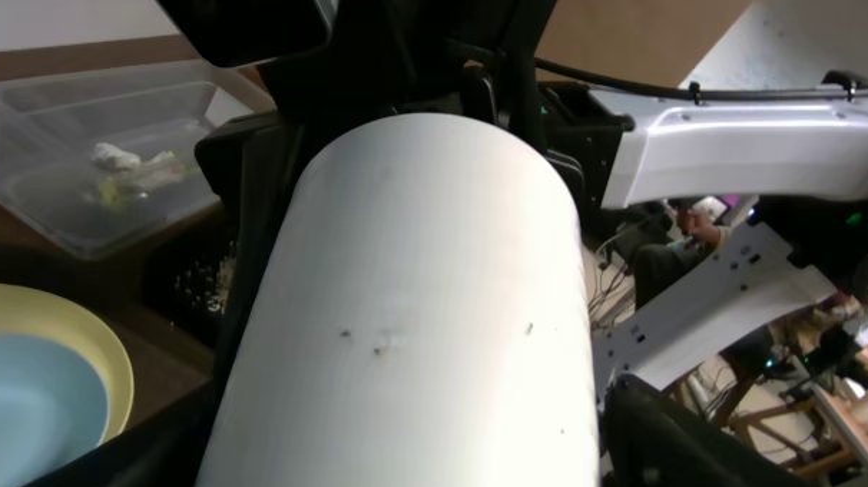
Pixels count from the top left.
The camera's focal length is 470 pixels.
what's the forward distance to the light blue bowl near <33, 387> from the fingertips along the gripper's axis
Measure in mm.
167 mm.
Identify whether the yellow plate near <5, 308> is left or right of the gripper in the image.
Left.
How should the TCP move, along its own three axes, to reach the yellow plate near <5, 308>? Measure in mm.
317 mm left; 131 mm down; 218 mm forward.
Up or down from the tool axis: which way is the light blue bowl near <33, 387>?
Down.
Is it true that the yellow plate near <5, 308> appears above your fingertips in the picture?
Yes.
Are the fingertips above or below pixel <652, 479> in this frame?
Above.
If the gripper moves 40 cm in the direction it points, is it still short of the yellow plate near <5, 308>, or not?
No.
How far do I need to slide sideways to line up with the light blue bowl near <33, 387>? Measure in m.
0.269 m left.
